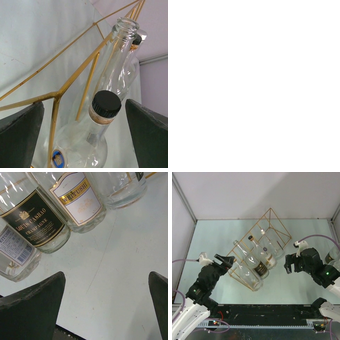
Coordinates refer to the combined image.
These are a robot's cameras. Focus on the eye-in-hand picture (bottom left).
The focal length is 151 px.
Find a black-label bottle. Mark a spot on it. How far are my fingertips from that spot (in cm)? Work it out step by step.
Where the fingertips would meet: at (105, 274), depth ≈ 14.9 cm
Black-label bottle: at (32, 219), depth ≈ 25.6 cm
Forward = object depth - fingertip depth = 25.6 - 14.9 = 10.7 cm
Right of the fingertips ≈ -12.6 cm
Down from the fingertips ≈ -8.0 cm
Distance = √(forward² + right² + down²) = √(10.7² + (-12.6)² + (-8.0)²) = 18.4 cm
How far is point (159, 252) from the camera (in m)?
0.33
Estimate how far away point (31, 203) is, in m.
0.25
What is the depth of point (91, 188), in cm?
25.7
